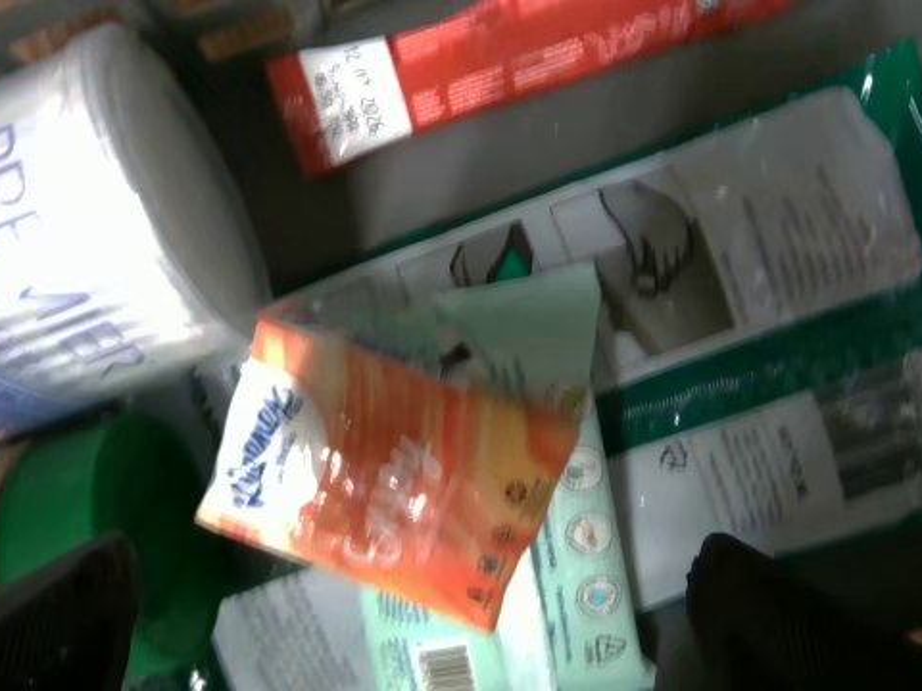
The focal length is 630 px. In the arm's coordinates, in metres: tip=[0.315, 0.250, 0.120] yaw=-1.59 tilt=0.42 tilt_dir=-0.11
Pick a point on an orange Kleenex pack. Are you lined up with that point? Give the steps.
Orange Kleenex pack: at (387, 476)
Going straight down, the gripper lands at: (397, 497)
Offset right in the image ≈ -0.002 m
Offset up in the image ≈ 0.004 m
Image right, in the arm's axes = (cos(yaw), sin(yaw)) = (cos(-1.59), sin(-1.59)) = (-0.019, -1.000)
Image up, in the arm's axes = (-sin(yaw), cos(yaw)) = (1.000, -0.019)
Move = offset right × image right + offset up × image up = -0.002 × (-0.019, -1.000) + 0.004 × (1.000, -0.019) = (0.004, 0.002) m
Goal = tip + move = (0.315, 0.250) + (0.004, 0.002) = (0.319, 0.252) m
Distance to move = √(0.004² + 0.002²) = 0.004 m
Lined up (within 0.02 m)? 0.004 < 0.02, so yes
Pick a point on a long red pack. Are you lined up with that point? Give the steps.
Long red pack: at (363, 93)
Going straight down, the gripper lands at: (397, 497)
Offset right in the image ≈ -0.009 m
Offset up in the image ≈ 0.103 m
Image right, in the arm's axes = (cos(yaw), sin(yaw)) = (cos(-1.59), sin(-1.59)) = (-0.019, -1.000)
Image up, in the arm's axes = (-sin(yaw), cos(yaw)) = (1.000, -0.019)
Move = offset right × image right + offset up × image up = -0.009 × (-0.019, -1.000) + 0.103 × (1.000, -0.019) = (0.103, 0.007) m
Goal = tip + move = (0.315, 0.250) + (0.103, 0.007) = (0.418, 0.257) m
Distance to move = √(0.103² + 0.007²) = 0.103 m
Lined up (within 0.02 m)? 0.103 ≥ 0.02, so no
